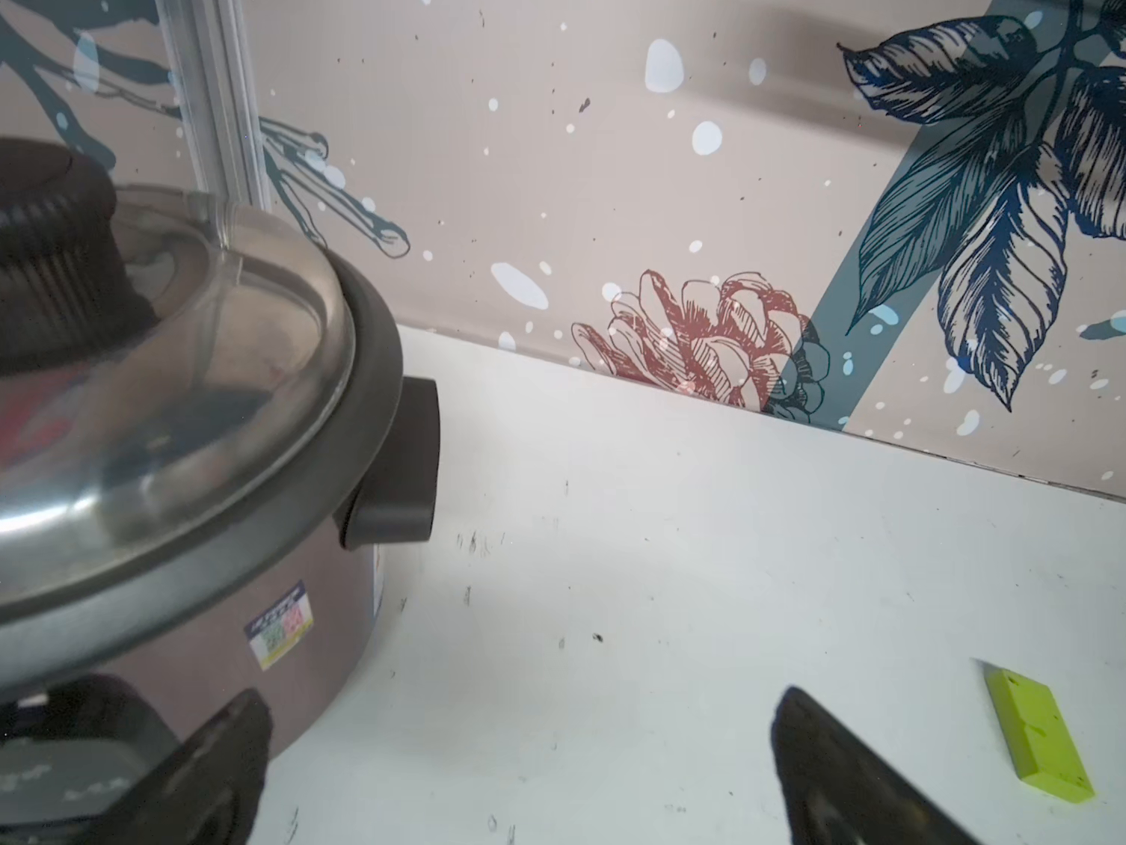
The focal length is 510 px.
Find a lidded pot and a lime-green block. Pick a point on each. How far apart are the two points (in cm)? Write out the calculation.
Lidded pot: at (113, 484), depth: about 11.2 cm
Lime-green block: at (1037, 736), depth: about 29.8 cm
Difference across the image: about 43.0 cm
Depth difference = 29.8 - 11.2 = 18.6 cm
Total distance = sqrt(difference across the image^2 + depth difference^2) = sqrt(43.0^2 + 18.6^2) = 46.9 cm
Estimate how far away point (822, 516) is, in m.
0.419
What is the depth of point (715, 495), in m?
0.414
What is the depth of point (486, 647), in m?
0.294
